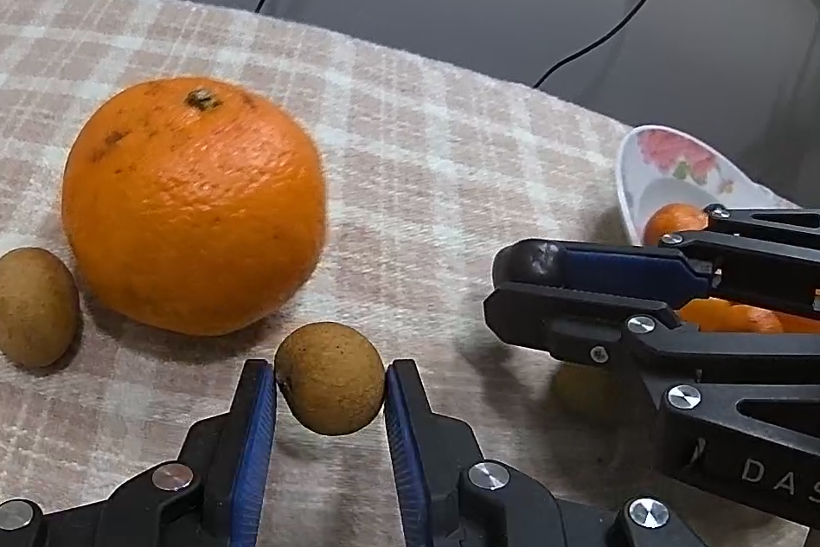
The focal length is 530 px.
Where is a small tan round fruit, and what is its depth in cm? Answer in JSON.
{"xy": [329, 378], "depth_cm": 11.1}
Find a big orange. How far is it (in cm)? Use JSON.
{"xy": [193, 205], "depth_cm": 11.3}
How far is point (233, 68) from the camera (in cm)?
22.0
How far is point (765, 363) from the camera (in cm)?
8.2
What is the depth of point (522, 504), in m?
0.070
